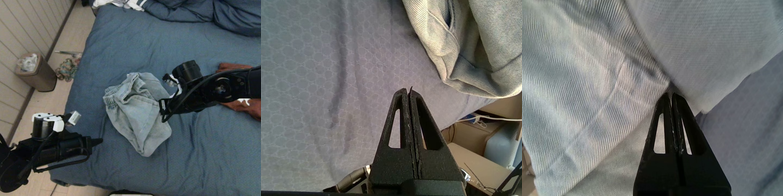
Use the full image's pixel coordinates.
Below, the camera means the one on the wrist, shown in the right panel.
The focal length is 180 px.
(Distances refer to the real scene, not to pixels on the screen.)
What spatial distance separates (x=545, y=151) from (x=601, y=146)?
47 mm

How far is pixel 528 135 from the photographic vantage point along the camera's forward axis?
0.458ft

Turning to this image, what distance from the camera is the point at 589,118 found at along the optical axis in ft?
0.44

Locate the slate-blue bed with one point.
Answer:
(780, 122)

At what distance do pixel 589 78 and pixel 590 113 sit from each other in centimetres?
2.6

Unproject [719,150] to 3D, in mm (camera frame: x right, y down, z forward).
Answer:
(74, 58, 191)

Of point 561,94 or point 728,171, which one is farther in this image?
point 728,171

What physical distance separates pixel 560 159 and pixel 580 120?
0.133ft

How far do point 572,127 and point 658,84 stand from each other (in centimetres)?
7.5

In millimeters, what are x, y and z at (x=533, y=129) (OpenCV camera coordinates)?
(-94, 25, 139)

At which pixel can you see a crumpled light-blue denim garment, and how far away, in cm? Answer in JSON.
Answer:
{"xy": [562, 68], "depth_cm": 13.1}

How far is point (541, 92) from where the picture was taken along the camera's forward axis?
13.2 centimetres

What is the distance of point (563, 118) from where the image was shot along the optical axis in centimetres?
13.6

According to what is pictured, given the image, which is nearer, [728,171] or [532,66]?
[532,66]

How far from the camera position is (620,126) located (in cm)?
13.3

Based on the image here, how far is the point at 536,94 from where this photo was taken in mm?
134

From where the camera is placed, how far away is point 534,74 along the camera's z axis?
0.13 meters

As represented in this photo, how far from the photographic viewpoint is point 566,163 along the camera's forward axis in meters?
0.14
